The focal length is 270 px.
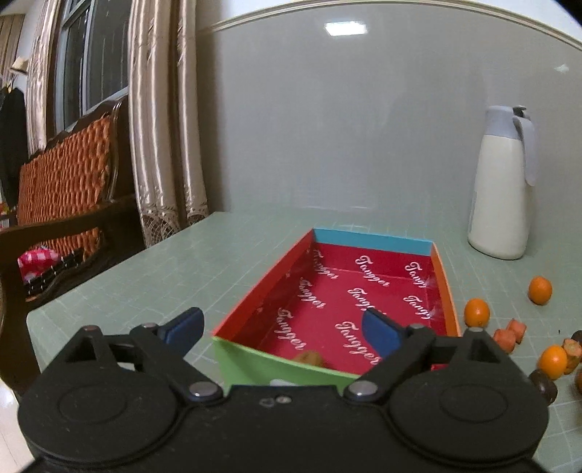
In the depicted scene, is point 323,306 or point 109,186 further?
point 109,186

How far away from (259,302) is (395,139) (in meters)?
0.468

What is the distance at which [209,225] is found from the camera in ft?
1.958

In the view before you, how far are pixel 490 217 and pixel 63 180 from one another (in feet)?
4.413

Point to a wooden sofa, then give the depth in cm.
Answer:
(66, 189), 78.4 cm

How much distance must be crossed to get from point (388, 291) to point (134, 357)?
294 millimetres

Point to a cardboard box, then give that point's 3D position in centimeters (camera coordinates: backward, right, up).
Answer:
(259, 296), at (-23.6, -2.2, -4.5)

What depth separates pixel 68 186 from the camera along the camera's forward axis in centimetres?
77.5

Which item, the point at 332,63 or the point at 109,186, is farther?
the point at 109,186

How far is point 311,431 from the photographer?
1.83 inches

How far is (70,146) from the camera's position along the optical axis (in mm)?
775

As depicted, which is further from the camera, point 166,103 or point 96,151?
point 96,151

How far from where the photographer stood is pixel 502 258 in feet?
1.198

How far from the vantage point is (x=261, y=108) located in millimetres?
604

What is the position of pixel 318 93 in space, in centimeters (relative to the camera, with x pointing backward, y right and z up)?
(-54.1, 7.4, 34.3)

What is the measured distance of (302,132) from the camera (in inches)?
23.18

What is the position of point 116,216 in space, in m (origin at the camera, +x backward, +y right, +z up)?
(-0.654, -0.471, 0.082)

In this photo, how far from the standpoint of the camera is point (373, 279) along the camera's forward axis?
13.39 inches

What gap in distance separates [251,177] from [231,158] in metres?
0.076
